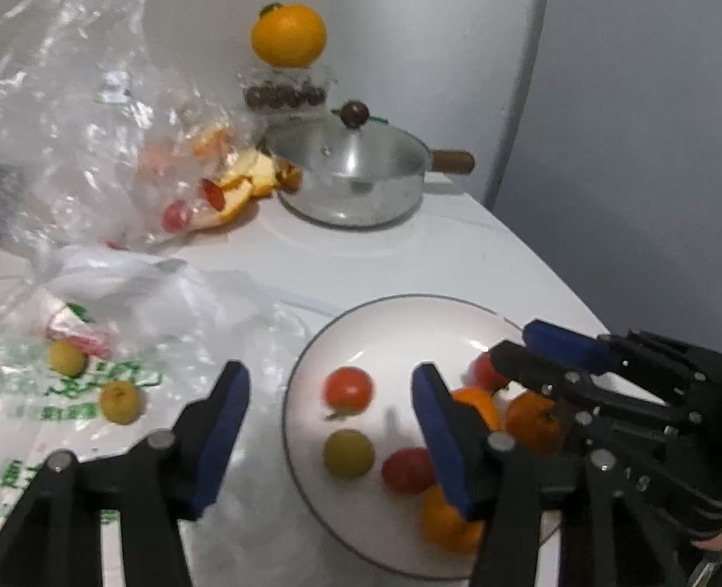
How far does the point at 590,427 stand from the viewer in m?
0.100

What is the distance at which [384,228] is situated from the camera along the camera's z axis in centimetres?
35.6

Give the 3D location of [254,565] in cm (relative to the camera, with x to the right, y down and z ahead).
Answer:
(-4.8, 13.3, 13.4)

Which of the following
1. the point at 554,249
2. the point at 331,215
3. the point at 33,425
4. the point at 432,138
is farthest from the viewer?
the point at 432,138

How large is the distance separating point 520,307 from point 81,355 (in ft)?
1.139

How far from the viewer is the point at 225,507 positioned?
0.154m

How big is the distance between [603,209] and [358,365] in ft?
1.440

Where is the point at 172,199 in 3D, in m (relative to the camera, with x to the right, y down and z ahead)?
(-0.161, -0.080, 0.272)

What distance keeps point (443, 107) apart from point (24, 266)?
740mm

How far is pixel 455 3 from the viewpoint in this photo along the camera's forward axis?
497 mm

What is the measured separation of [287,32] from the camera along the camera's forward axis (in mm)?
343

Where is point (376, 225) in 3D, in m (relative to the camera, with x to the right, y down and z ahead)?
(0.016, -0.067, 0.358)

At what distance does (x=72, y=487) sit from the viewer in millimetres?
51

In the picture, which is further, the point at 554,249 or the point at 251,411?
the point at 554,249

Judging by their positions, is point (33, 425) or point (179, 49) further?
point (179, 49)

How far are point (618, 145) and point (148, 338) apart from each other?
564 mm

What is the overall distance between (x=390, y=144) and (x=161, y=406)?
0.336 metres

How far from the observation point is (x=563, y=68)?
38.1cm

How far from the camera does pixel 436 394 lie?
0.100m

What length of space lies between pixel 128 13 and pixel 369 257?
30.8 cm

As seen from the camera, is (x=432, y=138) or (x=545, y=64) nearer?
(x=545, y=64)

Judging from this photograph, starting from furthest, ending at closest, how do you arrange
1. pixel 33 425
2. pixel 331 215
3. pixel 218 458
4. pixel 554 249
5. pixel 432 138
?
pixel 432 138
pixel 554 249
pixel 331 215
pixel 33 425
pixel 218 458

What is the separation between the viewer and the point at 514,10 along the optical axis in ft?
1.765
